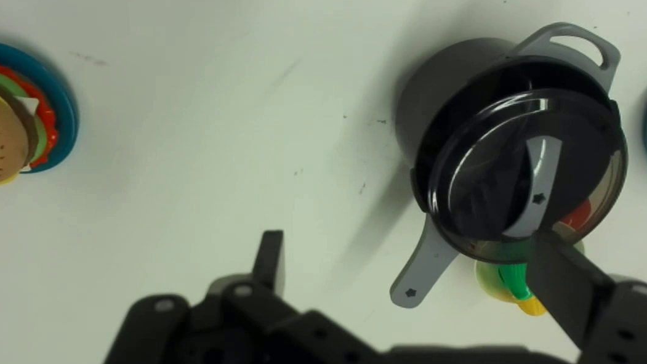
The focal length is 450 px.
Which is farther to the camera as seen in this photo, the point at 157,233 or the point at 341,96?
the point at 157,233

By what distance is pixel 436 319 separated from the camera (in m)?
0.429

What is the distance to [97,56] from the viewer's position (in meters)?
0.314

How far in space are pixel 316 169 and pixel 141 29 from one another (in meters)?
0.158

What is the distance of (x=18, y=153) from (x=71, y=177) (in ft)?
0.241

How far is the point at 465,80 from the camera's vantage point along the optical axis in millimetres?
239

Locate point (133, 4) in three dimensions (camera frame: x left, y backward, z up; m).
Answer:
(0.126, -0.299, 0.117)

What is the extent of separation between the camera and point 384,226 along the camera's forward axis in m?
0.381

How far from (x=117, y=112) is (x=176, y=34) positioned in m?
0.075

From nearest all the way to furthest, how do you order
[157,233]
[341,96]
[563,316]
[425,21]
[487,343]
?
[563,316], [425,21], [341,96], [157,233], [487,343]

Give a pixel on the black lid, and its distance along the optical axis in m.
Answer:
(491, 182), 0.250 m

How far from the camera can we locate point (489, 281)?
13.79 inches

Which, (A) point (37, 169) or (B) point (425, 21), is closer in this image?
(B) point (425, 21)

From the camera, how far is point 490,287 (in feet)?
1.154

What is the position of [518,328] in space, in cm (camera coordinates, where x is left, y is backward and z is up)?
(-18.9, -43.8, -14.2)

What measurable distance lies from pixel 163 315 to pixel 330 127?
0.825 feet

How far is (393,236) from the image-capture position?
0.386 metres

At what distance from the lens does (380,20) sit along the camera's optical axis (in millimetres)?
307
